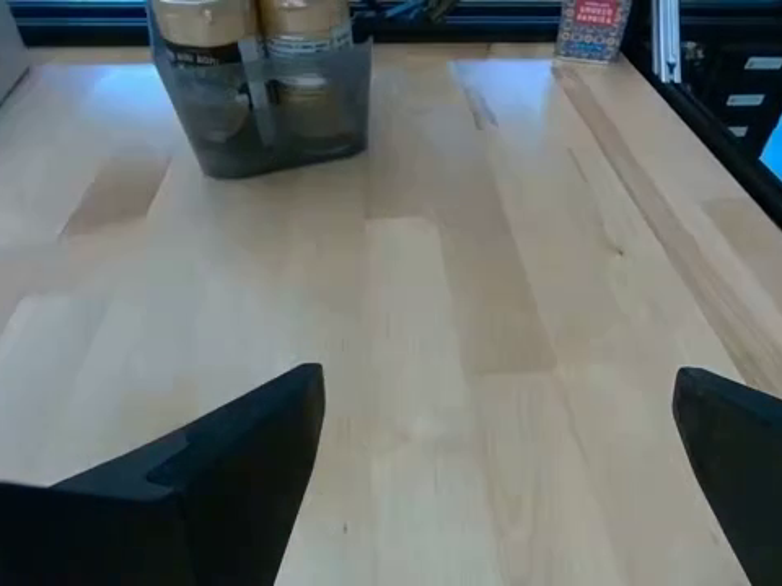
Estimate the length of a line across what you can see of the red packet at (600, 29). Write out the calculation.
Physical span ≈ 6.1 cm
Edges: (561, 26), (622, 31)
Span in the image = √((622 − 561)² + (31 − 26)²) = 61 px
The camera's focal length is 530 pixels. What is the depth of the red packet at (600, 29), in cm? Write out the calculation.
Distance = focal length × physical span ÷ span in the image = 530 × 6.1 ÷ 61 = 53.0 cm
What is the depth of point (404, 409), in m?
0.249
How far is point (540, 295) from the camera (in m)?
0.305
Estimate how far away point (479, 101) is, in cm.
47.2
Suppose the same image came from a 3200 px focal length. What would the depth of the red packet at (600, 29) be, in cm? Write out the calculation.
Distance = focal length × physical span ÷ span in the image = 3200 × 6.1 ÷ 61 = 320.0 cm
